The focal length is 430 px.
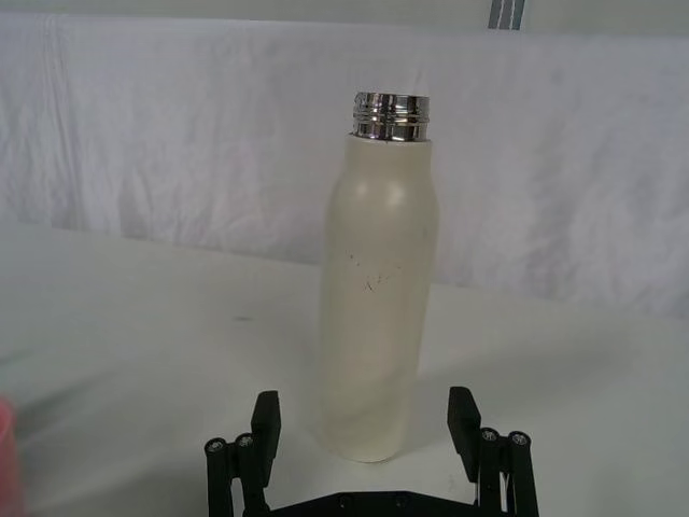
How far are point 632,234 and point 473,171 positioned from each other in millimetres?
220

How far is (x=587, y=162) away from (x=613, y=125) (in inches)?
1.90

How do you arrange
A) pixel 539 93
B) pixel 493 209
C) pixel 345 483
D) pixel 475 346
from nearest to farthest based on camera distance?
pixel 345 483 → pixel 475 346 → pixel 539 93 → pixel 493 209

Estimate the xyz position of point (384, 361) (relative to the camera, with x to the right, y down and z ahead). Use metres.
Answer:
(0.021, 0.055, 0.244)

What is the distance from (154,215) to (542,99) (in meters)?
0.584

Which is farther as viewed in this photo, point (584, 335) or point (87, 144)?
point (87, 144)

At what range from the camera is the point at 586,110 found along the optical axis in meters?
0.504

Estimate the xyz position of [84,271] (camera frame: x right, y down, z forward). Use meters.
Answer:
(-0.332, 0.008, 0.530)

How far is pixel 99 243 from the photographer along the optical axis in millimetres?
622

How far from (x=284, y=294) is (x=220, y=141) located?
26.1cm

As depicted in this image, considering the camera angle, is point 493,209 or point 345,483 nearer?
point 345,483

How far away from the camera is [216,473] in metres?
0.139

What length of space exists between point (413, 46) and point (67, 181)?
0.580m

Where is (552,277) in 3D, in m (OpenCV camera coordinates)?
(0.285, 0.017, 0.588)

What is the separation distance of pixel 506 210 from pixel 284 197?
1.017 feet

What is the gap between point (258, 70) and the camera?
564mm

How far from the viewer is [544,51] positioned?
0.494m

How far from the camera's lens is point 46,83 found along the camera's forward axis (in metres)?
0.634

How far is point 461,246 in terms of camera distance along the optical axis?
0.595 meters

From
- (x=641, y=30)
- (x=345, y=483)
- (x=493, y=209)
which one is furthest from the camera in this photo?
(x=641, y=30)

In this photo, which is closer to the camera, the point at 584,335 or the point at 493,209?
the point at 584,335

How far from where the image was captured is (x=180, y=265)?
0.567m

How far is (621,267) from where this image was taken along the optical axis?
562 millimetres
